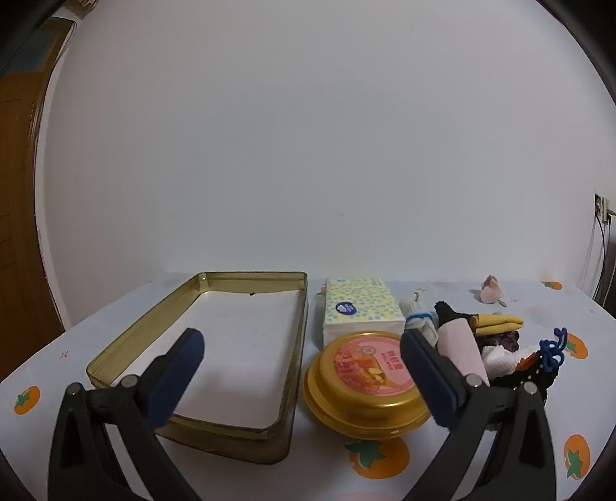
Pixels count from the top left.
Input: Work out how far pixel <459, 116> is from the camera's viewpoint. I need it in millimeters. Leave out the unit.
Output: 343
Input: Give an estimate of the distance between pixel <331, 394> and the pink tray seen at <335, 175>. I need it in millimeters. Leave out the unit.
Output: Not in the image
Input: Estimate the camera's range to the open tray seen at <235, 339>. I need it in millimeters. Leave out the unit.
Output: 298
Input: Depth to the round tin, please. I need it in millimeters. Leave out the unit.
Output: 150
